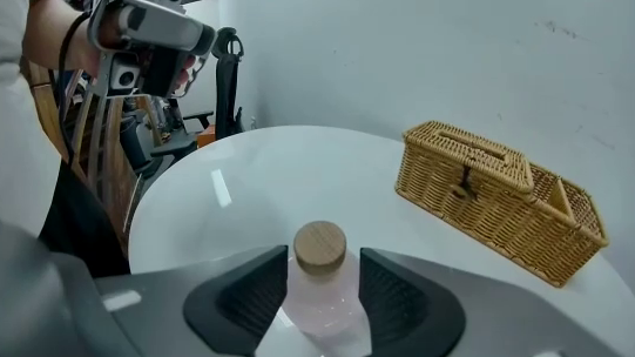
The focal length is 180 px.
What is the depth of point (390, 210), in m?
0.259
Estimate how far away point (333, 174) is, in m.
0.344
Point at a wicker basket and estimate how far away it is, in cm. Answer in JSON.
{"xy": [474, 182], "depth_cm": 17.7}
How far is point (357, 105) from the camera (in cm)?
56.8
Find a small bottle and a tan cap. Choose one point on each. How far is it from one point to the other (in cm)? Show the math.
Small bottle: pixel (330, 271), depth ≈ 7.0 cm
Tan cap: pixel (319, 242), depth ≈ 7.2 cm
Difference in the image plane ≈ 1.4 cm
Depth difference = 7.2 - 7.0 = 0.2 cm
Total distance = sqrt(difference in the image plane^2 + depth difference^2) = sqrt(1.4^2 + 0.2^2) = 1.4 cm
